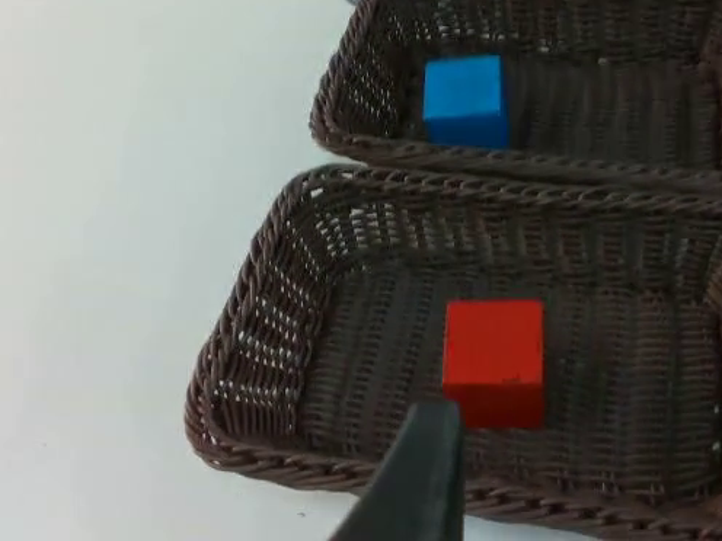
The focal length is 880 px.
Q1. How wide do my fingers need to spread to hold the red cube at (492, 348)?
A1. 48 millimetres.

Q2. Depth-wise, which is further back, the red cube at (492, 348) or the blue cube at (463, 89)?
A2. The blue cube.

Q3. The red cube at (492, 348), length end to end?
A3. 68 millimetres.

